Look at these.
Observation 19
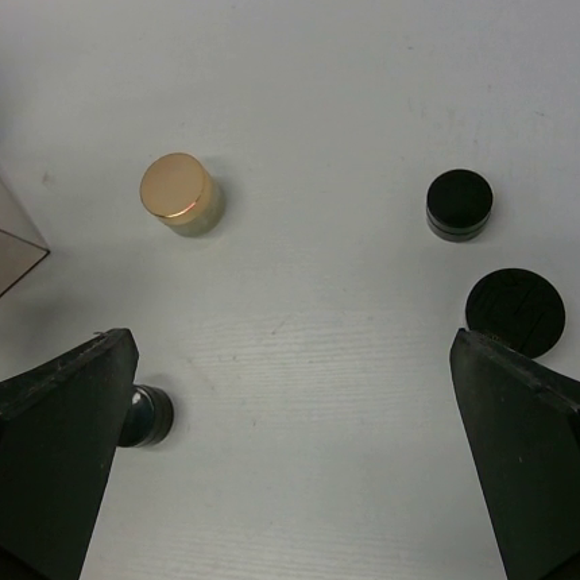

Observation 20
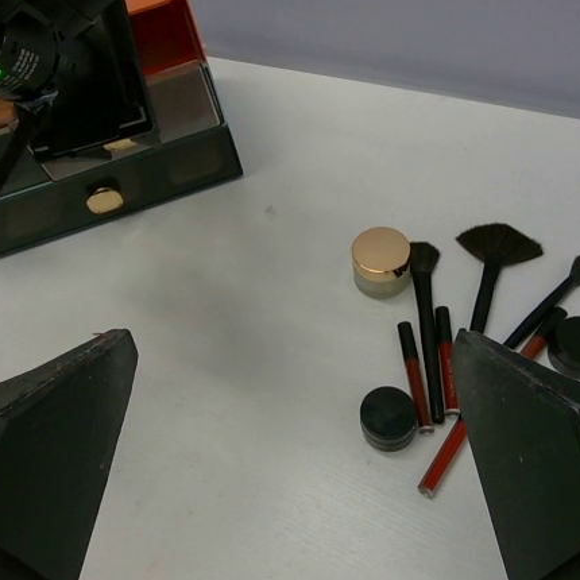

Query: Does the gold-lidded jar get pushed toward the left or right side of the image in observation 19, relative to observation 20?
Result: left
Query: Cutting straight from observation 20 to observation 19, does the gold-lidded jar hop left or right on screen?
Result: left
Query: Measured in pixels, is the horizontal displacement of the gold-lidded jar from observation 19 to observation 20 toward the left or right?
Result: right
